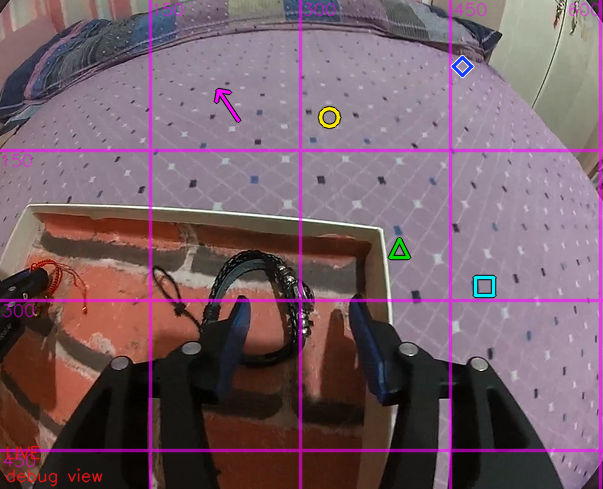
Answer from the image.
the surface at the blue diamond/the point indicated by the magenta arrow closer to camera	point indicated by the magenta arrow
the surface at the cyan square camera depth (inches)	5.9
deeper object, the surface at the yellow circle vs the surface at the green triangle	surface at the yellow circle
